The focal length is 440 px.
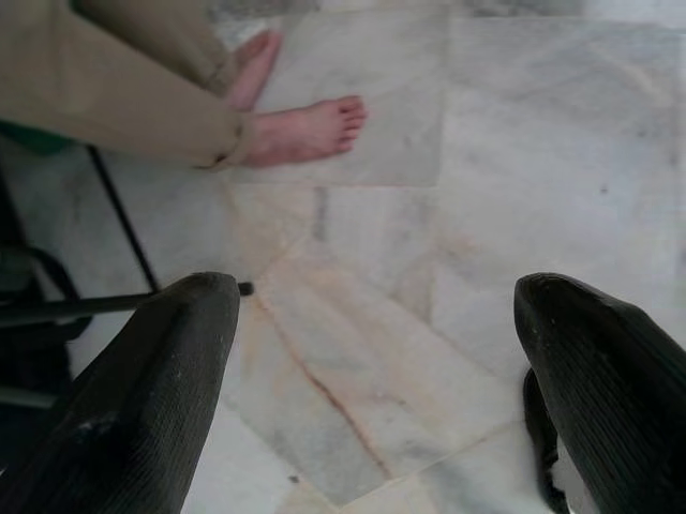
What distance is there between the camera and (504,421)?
61.7 cm

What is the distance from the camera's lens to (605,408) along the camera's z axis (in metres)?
0.067

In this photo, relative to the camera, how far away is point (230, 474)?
71.5cm

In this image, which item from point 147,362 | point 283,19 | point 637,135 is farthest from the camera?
point 283,19

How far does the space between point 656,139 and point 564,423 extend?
2.308 ft

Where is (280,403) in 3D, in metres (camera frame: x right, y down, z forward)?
(-0.108, 0.246, 0.708)

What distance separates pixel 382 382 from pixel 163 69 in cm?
52.0

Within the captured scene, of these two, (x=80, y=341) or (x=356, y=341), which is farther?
(x=80, y=341)

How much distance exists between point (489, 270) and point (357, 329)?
22.4 cm

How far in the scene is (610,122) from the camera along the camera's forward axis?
0.640 m

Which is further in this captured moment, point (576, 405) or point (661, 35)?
point (661, 35)

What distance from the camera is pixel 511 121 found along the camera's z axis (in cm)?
67.9

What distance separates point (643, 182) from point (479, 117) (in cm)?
25.5

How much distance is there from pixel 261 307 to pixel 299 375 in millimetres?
133

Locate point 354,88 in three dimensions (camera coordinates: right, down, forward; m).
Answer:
(0.014, -0.292, 0.765)

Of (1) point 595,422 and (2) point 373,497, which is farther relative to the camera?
(2) point 373,497

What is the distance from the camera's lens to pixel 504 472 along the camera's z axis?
0.608 metres

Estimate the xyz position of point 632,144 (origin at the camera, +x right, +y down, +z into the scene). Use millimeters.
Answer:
(419, -159, 628)

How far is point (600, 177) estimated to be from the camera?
0.633m

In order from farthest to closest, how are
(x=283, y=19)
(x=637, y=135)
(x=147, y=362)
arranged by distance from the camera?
(x=283, y=19) > (x=637, y=135) > (x=147, y=362)

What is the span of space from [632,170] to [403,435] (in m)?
0.515

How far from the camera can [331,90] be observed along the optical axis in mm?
778

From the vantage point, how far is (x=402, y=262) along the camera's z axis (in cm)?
69.2
